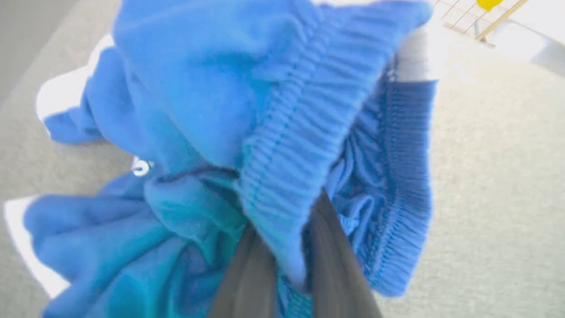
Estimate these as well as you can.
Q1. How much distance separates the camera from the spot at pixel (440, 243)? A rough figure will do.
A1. Approximately 6 inches

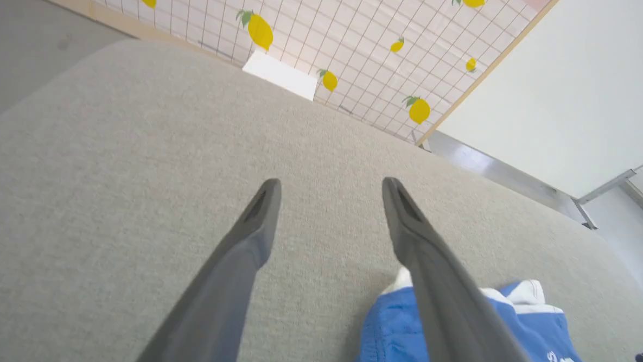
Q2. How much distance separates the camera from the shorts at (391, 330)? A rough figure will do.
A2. Approximately 7 inches

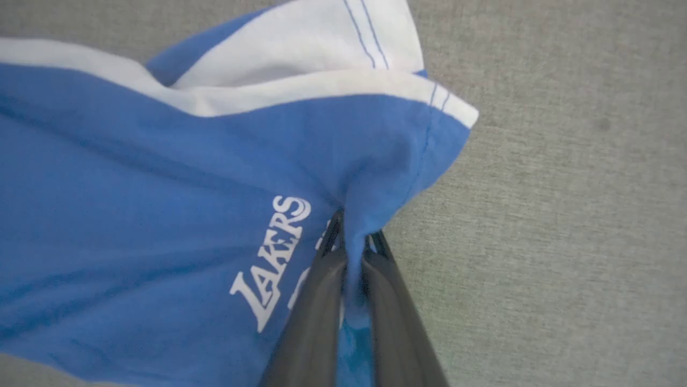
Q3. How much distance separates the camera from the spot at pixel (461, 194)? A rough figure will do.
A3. Approximately 4 inches

